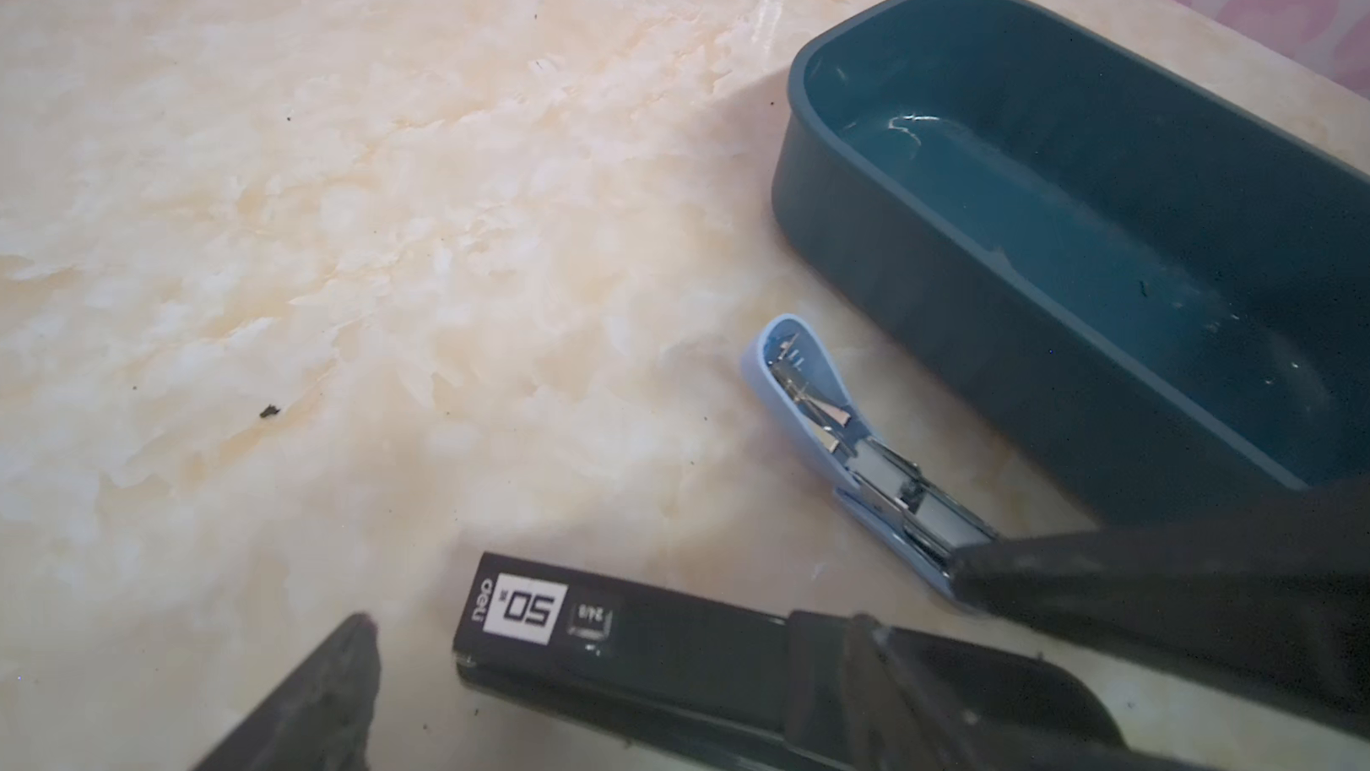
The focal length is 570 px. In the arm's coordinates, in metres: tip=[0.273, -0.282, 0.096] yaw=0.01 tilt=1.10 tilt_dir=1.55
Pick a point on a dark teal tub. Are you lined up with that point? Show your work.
Dark teal tub: pixel (1145, 275)
Spot straight below the gripper: (584, 684)
Error right in the image ≈ 0.266 m
Error up in the image ≈ 0.158 m
Image right, in the arm's axes = (cos(yaw), sin(yaw)) = (cos(0.01), sin(0.01)) = (1.000, 0.010)
Image up, in the arm's axes = (-sin(yaw), cos(yaw)) = (-0.010, 1.000)
Move = error right · image right + error up · image up = 0.266 · (1.000, 0.010) + 0.158 · (-0.010, 1.000) = (0.264, 0.161) m
Target = tip + move = (0.273, -0.282) + (0.264, 0.161) = (0.537, -0.121) m
Distance to move = √(0.264² + 0.161²) = 0.309 m
Lined up (within 0.02 m)? 0.309 ≥ 0.02, so no
